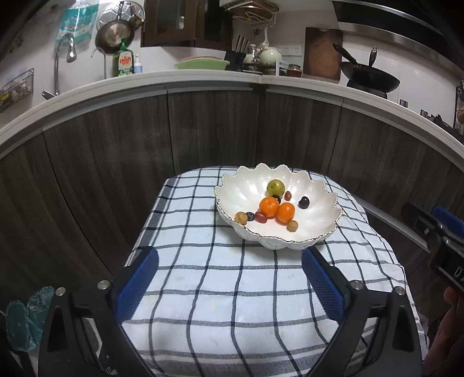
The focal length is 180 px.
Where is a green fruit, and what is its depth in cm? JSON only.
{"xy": [276, 187], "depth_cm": 43.6}
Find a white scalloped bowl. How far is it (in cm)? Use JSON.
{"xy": [240, 191], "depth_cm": 45.7}
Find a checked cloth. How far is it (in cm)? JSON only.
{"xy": [226, 305], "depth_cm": 23.4}
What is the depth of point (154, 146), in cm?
51.8
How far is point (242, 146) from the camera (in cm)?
80.6
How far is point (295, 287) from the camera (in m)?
0.26
